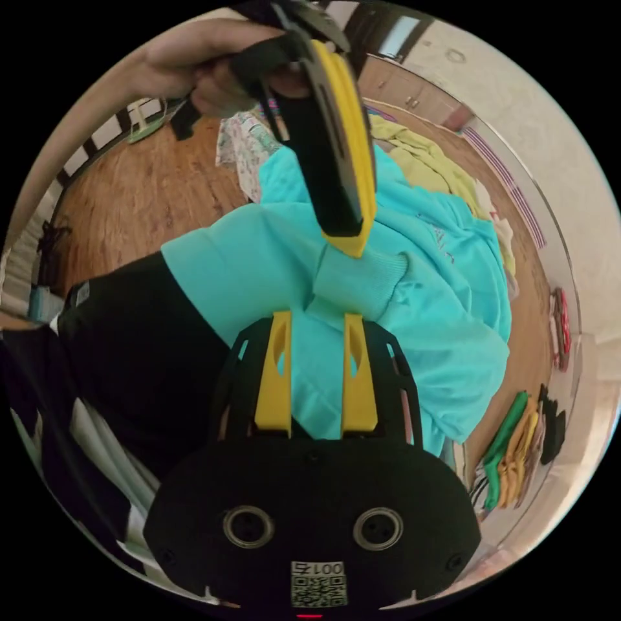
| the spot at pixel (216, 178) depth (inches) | 35.1 |
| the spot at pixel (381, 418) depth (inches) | 2.3 |
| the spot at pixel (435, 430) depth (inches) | 8.4 |
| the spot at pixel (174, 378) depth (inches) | 4.7 |
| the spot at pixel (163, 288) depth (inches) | 5.2 |
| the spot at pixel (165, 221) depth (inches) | 31.0 |
